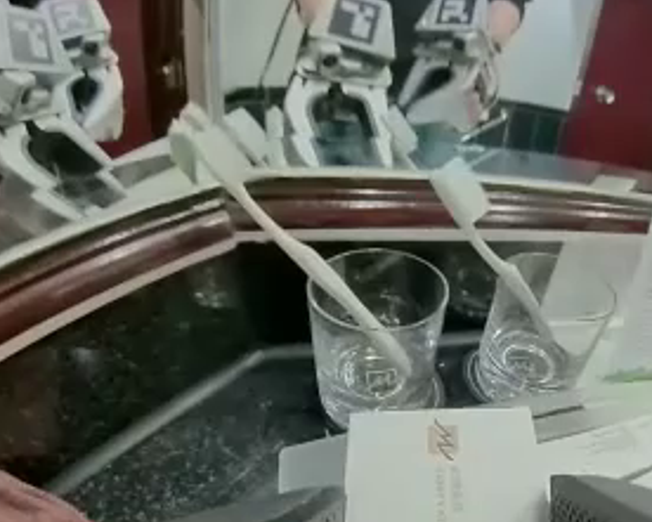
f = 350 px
Query: Which is farther out, the white packet @ (x=438, y=520) or the point at (x=369, y=405)?
Result: point at (x=369, y=405)
Query: The point at (x=504, y=107) farther than the point at (x=570, y=121) by? Use mm. Digits only.
Result: 866
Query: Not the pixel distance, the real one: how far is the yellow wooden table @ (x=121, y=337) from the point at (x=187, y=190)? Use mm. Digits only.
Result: Yellow wooden table not visible.
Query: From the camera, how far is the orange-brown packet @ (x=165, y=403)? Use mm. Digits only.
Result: Orange-brown packet not found.
